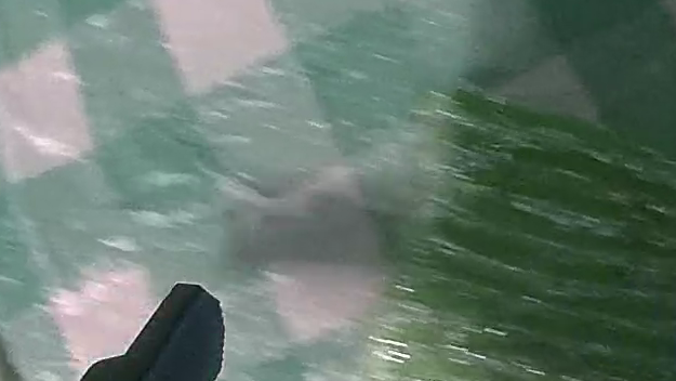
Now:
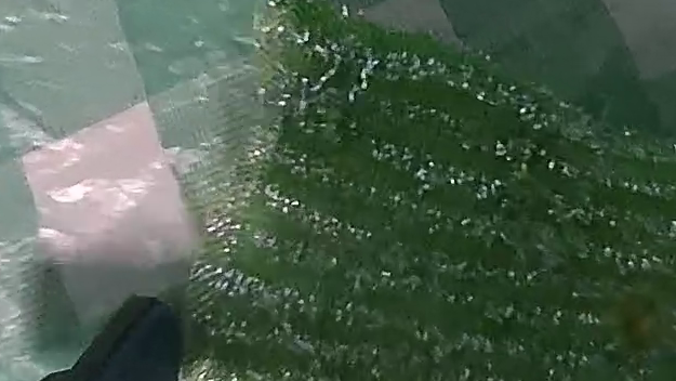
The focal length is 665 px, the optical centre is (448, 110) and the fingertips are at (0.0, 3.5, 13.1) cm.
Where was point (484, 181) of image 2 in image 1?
[606, 223]
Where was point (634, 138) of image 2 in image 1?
out of view
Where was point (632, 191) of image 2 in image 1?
out of view
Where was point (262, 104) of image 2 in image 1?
[436, 168]
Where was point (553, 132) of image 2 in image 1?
[657, 183]
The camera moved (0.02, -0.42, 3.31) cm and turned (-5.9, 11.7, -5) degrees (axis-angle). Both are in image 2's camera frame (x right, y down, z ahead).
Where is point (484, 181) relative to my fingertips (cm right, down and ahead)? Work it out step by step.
In image 1: (606, 223)
Lens distortion: too large to triangulate
Depth ≈ 10.9 cm
Right of the camera = (x − centre x) × depth ÷ focal length = (484 − 448) × 10.9 ÷ 665 = 0.6 cm
Down from the camera = (y − centre y) × depth ÷ focal length = (181 − 110) × 10.9 ÷ 665 = 1.2 cm
Offset = (right, down, depth) − fingertips = (0.6, 1.2, 10.9) − (0.0, 3.5, 13.1) = (0.6, -2.3, -2.2) cm
Between the fingers? no
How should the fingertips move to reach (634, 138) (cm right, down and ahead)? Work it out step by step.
In image 1: out of view, so can't triangulate
Depth ≈ 11.4 cm
Right of the camera = (x − centre x) × depth ÷ focal length = (634 − 448) × 11.4 ÷ 665 = 3.2 cm
Down from the camera = (y − centre y) × depth ÷ focal length = (138 − 110) × 11.4 ÷ 665 = 0.5 cm
Offset = (right, down, depth) − fingertips = (3.2, 0.5, 11.4) − (0.0, 3.5, 13.1) = (3.2, -3.0, -1.7) cm
Between the fingers? no
